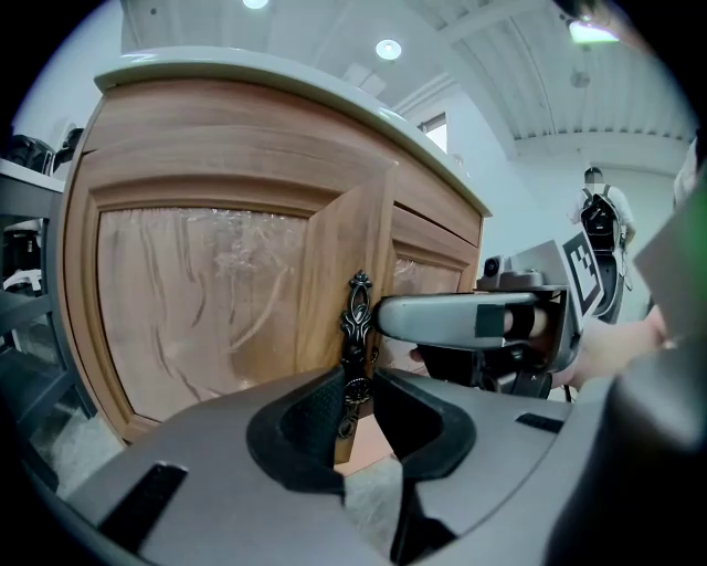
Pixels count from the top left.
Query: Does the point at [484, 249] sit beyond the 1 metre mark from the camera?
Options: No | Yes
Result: Yes
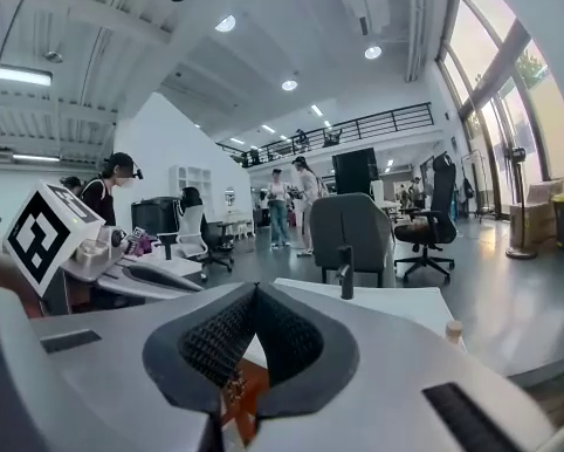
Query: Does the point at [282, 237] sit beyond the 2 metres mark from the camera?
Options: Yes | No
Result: Yes
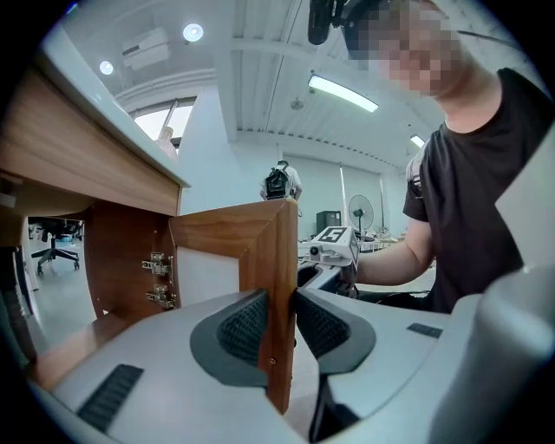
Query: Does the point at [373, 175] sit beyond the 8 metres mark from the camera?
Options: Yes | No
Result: No
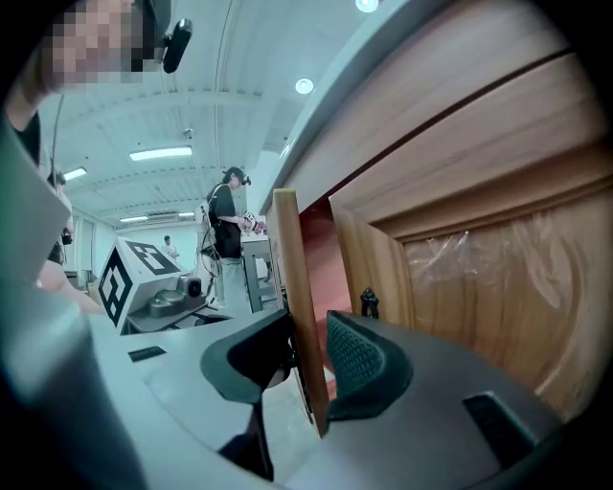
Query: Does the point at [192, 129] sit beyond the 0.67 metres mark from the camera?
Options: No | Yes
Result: Yes
